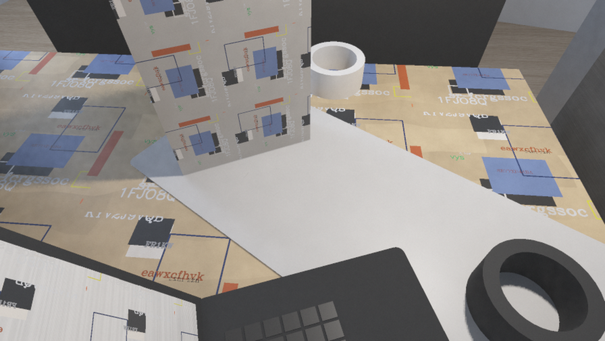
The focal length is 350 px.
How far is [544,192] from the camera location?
0.46m

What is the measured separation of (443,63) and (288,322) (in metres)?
0.75

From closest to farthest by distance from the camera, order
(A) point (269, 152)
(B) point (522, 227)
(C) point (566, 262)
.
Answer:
1. (C) point (566, 262)
2. (B) point (522, 227)
3. (A) point (269, 152)

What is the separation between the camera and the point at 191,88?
1.290 feet

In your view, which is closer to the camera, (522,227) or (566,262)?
(566,262)

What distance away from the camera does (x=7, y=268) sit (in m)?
0.21

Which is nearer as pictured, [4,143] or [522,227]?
[522,227]

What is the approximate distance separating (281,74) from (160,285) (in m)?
0.27

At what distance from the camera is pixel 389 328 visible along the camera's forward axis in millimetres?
342

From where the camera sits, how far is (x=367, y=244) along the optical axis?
41.4 centimetres

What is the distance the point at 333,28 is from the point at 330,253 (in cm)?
58.7

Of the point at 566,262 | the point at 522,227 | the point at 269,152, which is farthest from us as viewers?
the point at 269,152

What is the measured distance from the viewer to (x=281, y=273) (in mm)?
392

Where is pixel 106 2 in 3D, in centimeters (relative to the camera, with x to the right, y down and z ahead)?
(-45.4, -38.8, 80.7)

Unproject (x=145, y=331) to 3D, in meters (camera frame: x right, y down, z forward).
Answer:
(-0.125, 0.128, 0.277)

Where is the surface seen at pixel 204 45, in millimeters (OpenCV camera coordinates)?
(-102, -130, 363)

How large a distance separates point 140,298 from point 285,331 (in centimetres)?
13.9

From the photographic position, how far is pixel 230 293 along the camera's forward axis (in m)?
0.37

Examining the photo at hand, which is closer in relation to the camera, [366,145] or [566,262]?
[566,262]

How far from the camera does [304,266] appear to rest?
39.7 centimetres

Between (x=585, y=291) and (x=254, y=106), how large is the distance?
15.62 inches

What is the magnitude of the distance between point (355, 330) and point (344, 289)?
4.2cm

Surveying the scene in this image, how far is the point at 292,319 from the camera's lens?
0.35m
